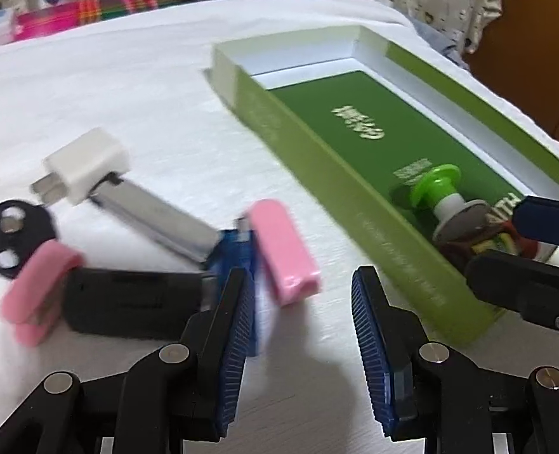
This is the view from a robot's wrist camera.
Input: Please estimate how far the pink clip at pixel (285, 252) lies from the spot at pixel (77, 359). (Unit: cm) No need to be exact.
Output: 10 cm.
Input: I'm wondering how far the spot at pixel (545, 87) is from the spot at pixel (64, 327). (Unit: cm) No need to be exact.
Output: 106 cm.
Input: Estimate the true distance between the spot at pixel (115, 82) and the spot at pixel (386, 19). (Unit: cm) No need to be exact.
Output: 32 cm.
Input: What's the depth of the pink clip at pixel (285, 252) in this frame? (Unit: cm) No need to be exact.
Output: 16 cm.
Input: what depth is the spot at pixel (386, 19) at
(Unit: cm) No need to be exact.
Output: 40 cm.
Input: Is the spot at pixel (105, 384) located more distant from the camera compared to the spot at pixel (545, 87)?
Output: No.
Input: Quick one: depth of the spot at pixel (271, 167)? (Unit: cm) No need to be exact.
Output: 23 cm.
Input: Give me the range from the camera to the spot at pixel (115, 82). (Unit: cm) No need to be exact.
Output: 27 cm.
